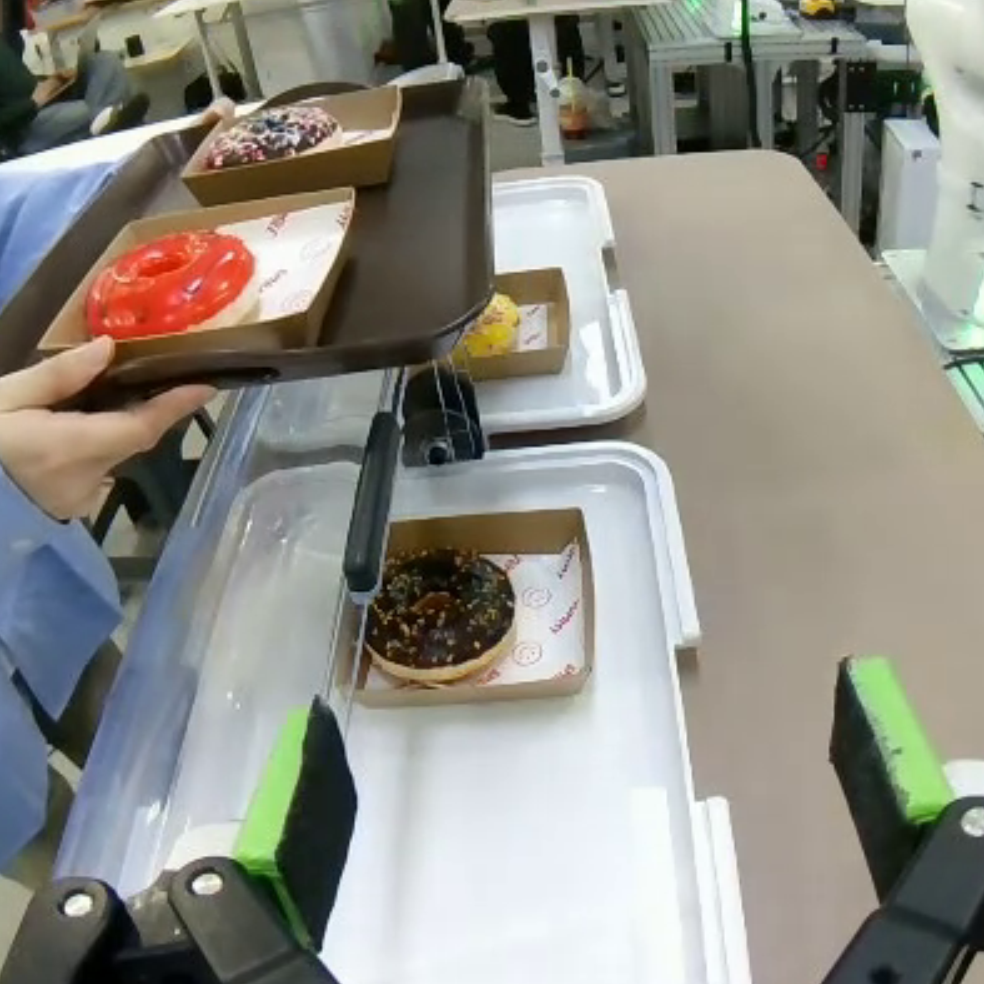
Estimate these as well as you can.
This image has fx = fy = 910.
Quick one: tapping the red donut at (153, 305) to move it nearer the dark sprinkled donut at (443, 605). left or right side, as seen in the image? left
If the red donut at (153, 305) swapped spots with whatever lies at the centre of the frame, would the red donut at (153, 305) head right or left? right
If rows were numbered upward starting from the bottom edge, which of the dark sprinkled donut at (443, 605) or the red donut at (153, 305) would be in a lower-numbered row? the dark sprinkled donut
